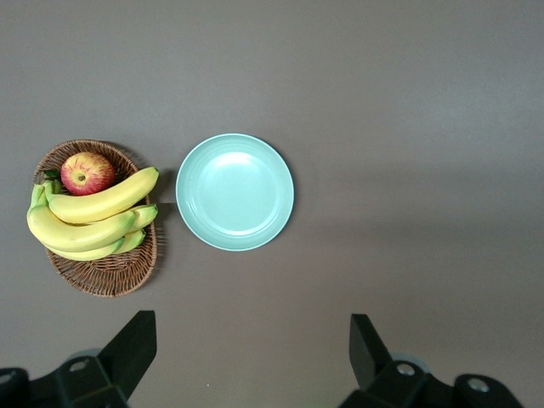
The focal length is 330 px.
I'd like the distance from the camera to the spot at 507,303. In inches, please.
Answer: The spot at 507,303 sits about 23.1 in away.
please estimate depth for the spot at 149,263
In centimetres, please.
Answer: Estimated at 58.0 cm.
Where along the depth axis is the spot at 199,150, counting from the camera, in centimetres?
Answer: It's roughly 54.1 cm from the lens.
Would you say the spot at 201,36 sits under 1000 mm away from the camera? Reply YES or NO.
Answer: YES
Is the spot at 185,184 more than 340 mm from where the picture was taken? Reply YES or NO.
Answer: YES
